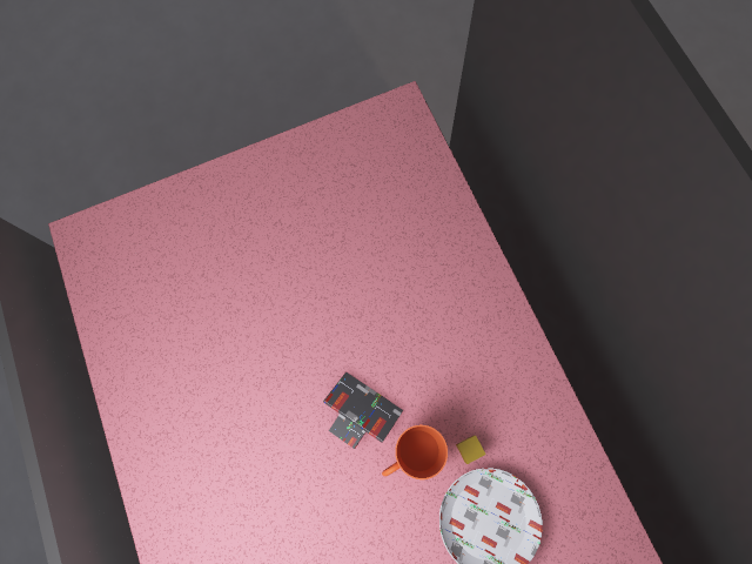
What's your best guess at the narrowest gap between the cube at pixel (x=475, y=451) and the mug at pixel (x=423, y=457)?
3 cm
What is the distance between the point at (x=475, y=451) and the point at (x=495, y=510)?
11 cm
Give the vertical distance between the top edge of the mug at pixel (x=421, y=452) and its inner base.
10 cm
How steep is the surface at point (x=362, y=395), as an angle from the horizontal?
27 degrees
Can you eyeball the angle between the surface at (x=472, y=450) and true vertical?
90 degrees
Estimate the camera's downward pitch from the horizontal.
74 degrees
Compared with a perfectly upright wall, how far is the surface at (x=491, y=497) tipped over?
90 degrees
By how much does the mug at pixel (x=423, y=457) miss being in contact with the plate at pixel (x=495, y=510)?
4 cm
